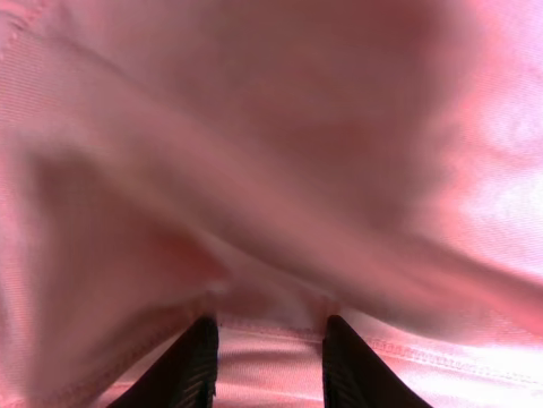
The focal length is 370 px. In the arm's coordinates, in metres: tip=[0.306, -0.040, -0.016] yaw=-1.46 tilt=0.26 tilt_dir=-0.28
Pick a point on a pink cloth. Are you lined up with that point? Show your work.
Pink cloth: at (273, 163)
Going straight down, the gripper lands at: (257, 329)
Offset right in the picture: about 0.004 m
Offset up in the picture: about 0.044 m
Picture right, in the arm's axes = (cos(yaw), sin(yaw)) = (cos(-1.46), sin(-1.46)) = (0.111, -0.994)
Picture up, in the arm's axes = (-sin(yaw), cos(yaw)) = (0.994, 0.111)
Move = offset right * picture right + offset up * picture up = 0.004 * (0.111, -0.994) + 0.044 * (0.994, 0.111) = (0.044, 0.001) m
New position = tip + move = (0.306, -0.040) + (0.044, 0.001) = (0.350, -0.039) m
Distance to move = sqrt(0.044^2 + 0.001^2) = 0.044 m
Lined up (within 0.02 m)? 0.044 >= 0.02, so no
